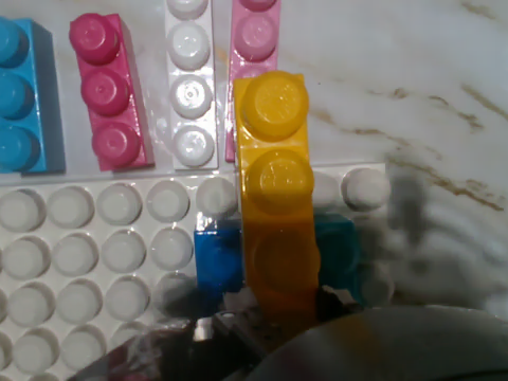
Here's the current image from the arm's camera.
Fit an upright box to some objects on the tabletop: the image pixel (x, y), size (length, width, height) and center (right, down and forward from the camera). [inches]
- light pink toy brick: [111, 93], [3.6, 1.3, 2.2], [-3.5, -2.3, 11.8] in

